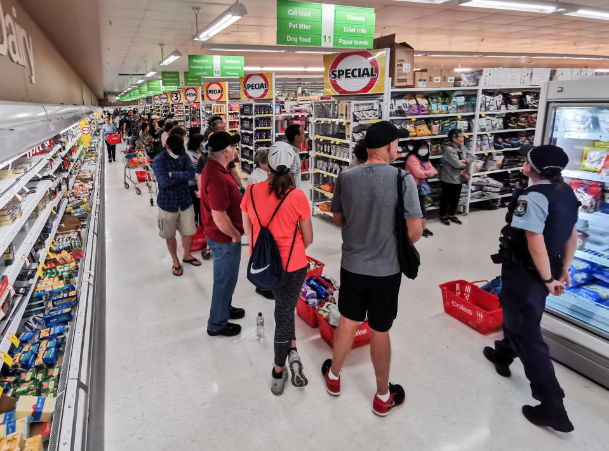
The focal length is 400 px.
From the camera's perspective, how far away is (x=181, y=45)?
1213 cm

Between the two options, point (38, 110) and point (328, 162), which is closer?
point (38, 110)

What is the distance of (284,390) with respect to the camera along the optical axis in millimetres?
2988

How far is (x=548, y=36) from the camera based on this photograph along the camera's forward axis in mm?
12555

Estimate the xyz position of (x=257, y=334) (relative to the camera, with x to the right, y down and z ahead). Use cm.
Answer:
(-43, 100, 367)

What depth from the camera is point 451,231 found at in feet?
21.8

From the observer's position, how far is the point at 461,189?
7422 mm

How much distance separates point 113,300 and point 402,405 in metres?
3.26

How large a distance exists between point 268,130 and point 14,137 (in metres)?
8.20

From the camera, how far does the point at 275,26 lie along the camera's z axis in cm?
998

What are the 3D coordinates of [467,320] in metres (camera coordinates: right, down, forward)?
(1.57, 0.91, 3.84)

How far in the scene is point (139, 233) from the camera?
22.2 ft

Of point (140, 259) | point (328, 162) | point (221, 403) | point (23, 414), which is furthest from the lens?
point (328, 162)

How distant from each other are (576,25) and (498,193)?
6634 millimetres

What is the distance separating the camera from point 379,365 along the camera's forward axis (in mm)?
2648

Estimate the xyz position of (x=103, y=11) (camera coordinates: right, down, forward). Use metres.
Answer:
(-3.93, -4.19, 7.79)

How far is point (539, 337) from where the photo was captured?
2678 mm

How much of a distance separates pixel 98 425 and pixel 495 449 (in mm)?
2589

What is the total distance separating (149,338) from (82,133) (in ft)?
19.0

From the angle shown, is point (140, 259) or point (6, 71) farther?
point (140, 259)

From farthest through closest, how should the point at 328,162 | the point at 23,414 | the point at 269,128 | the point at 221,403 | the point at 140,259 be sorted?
the point at 269,128, the point at 328,162, the point at 140,259, the point at 221,403, the point at 23,414

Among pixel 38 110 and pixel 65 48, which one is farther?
pixel 65 48

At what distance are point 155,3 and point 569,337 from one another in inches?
325
